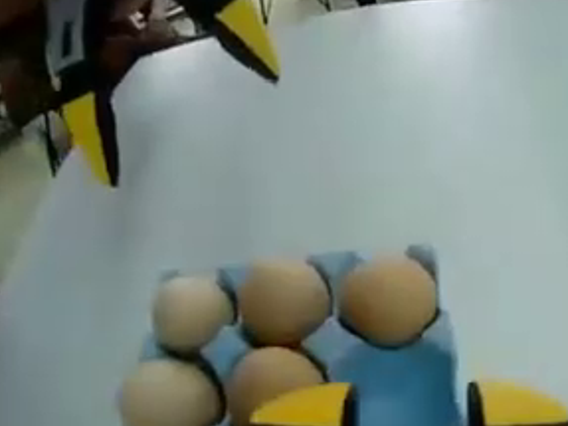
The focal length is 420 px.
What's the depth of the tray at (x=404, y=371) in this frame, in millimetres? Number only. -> 149
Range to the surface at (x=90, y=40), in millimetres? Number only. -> 201
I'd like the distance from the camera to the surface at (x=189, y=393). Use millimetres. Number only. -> 152
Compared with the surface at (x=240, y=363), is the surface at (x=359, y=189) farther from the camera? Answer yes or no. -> Yes
